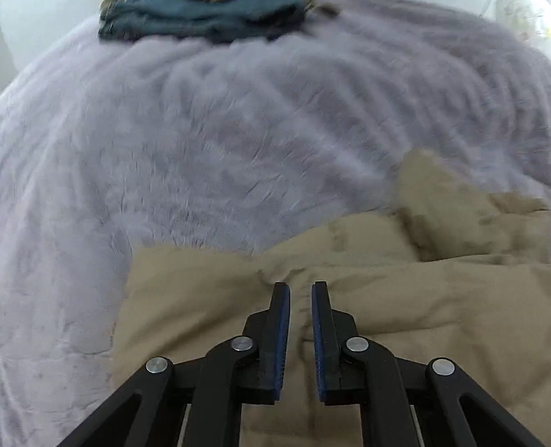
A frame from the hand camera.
**For this image, determine the depth of pixel (77, 130). (Unit: cm)**
Maybe 20.9 cm.

**I need to know which is nearer the camera, pixel (451, 68) or pixel (88, 235).**
Going with pixel (88, 235).

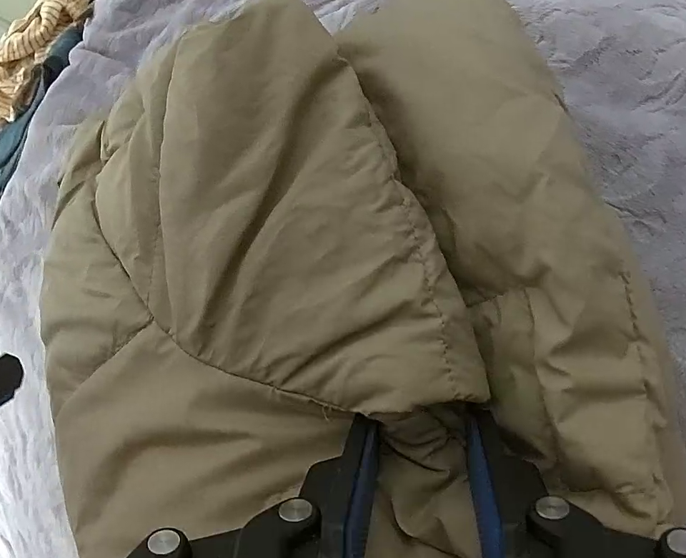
**For this image, determine the depth of pixel (261, 84). (Unit: cm)**
Maybe 13.2 cm.

**I need to know which is nearer the camera, pixel (72, 287) or pixel (648, 331).**
Going with pixel (648, 331).

